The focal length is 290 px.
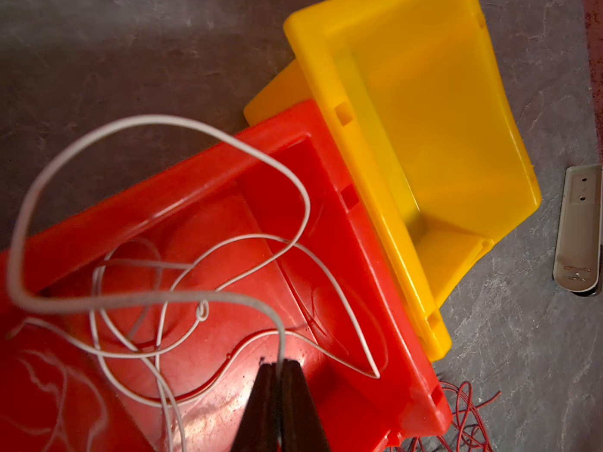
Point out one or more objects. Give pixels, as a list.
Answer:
- white cable [146,297]

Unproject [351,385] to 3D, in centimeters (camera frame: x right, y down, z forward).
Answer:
(2.9, 8.9, 18.1)

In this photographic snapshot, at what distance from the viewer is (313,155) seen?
0.10 m

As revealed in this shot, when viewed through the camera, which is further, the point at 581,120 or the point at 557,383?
the point at 581,120

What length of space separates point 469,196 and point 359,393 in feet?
0.46

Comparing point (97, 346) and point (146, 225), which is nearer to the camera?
point (146, 225)

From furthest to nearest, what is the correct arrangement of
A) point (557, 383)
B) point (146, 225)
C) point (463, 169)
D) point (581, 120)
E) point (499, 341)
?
point (581, 120), point (557, 383), point (499, 341), point (463, 169), point (146, 225)

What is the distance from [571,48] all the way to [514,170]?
0.41 meters

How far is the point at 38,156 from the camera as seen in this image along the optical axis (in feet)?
0.38

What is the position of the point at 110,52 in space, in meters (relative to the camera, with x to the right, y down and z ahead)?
(-0.092, -0.078, 0.128)

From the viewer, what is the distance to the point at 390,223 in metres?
0.12

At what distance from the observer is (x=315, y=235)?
0.407ft

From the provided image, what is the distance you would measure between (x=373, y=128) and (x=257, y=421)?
0.640 ft

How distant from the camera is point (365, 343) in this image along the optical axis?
13.5 cm

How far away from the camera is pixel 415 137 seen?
0.689ft

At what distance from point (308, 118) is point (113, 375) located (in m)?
0.13

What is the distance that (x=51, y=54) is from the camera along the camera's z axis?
0.381ft

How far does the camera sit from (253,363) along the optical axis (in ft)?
0.54
